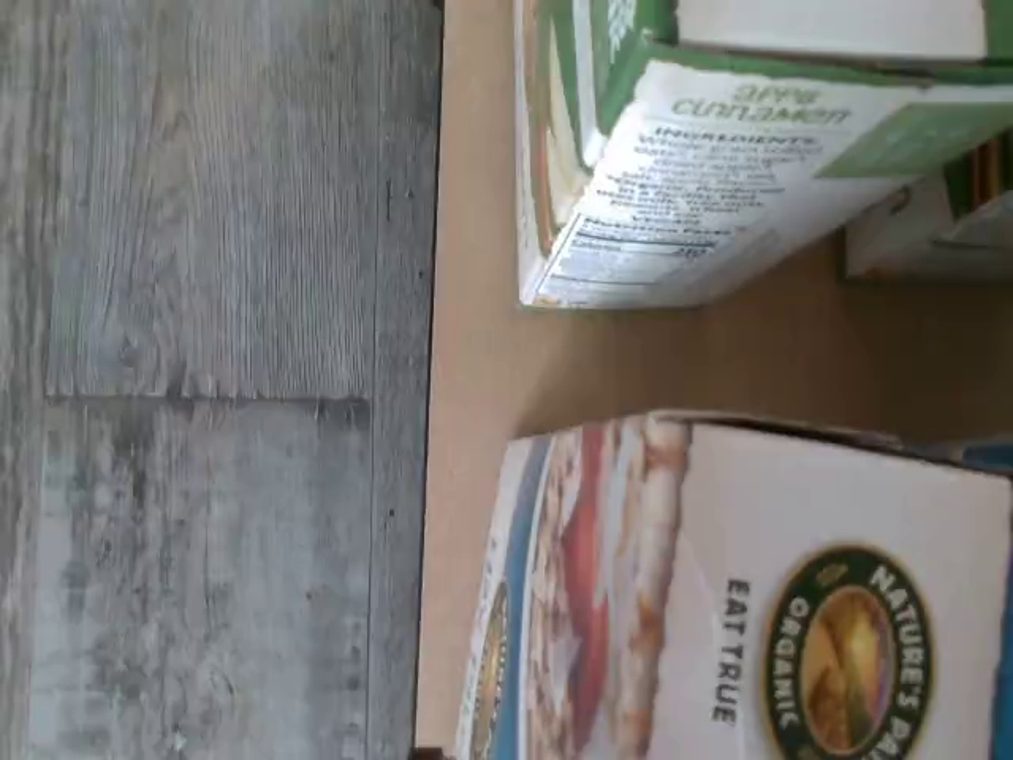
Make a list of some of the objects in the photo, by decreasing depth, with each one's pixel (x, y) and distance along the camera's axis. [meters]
- green and white box: [955, 224], 0.254 m
- green and white box: [656, 170], 0.165 m
- white cereal box: [657, 585], 0.116 m

